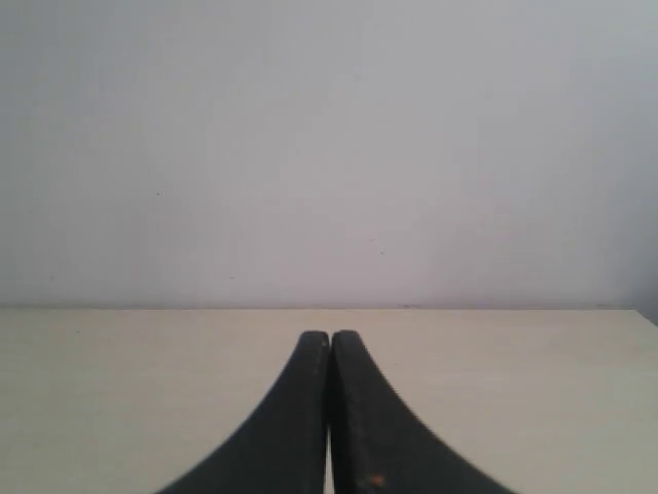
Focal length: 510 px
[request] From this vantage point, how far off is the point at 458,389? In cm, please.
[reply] Roughly 53.9cm.
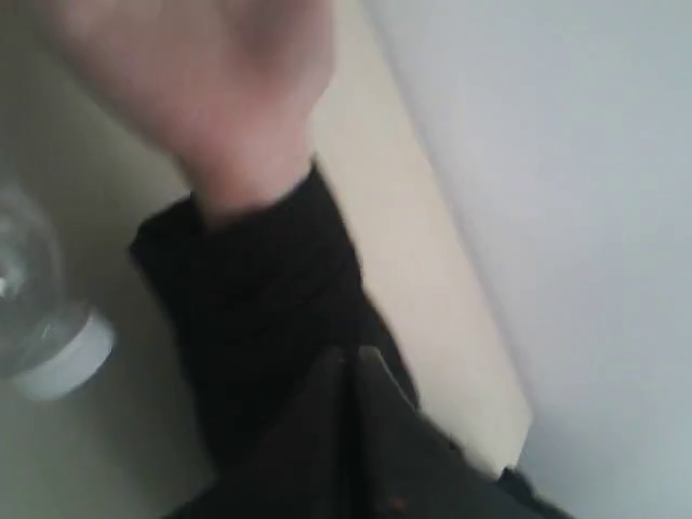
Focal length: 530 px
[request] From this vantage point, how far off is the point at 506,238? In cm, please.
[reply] Roughly 59.4cm.
